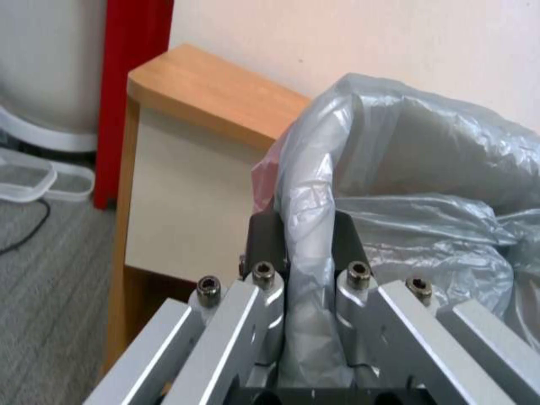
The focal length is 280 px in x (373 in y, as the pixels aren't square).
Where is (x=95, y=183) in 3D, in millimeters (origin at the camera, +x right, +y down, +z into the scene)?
(-498, -39, 780)

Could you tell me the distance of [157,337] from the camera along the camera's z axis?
7.2 cm

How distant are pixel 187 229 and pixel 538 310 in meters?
0.286

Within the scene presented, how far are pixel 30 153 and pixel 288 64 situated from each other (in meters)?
0.808

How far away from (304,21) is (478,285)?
537 millimetres

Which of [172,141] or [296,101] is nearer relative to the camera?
[172,141]

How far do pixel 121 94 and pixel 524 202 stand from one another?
79.2cm

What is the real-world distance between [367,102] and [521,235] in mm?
108

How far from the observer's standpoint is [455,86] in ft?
2.168

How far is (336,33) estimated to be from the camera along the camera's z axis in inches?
23.01

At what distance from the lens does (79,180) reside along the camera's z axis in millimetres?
846

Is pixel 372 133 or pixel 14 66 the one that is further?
pixel 14 66

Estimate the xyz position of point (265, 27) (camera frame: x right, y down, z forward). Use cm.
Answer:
(-0.8, -26.8, 56.3)

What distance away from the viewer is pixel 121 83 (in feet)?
2.280

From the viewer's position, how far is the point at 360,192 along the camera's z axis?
134mm

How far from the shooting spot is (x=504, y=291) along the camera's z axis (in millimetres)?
138

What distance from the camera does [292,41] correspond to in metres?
0.579

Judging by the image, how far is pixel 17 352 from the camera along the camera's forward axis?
18.64 inches

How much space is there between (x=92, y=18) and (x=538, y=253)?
94.6 centimetres

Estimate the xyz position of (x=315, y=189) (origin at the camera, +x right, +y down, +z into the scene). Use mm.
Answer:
(15, -3, 93)

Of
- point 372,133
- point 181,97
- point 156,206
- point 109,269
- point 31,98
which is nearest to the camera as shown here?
point 372,133

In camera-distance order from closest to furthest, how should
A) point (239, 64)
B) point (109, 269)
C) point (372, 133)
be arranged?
point (372, 133) < point (239, 64) < point (109, 269)

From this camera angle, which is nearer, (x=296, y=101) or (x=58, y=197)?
(x=296, y=101)
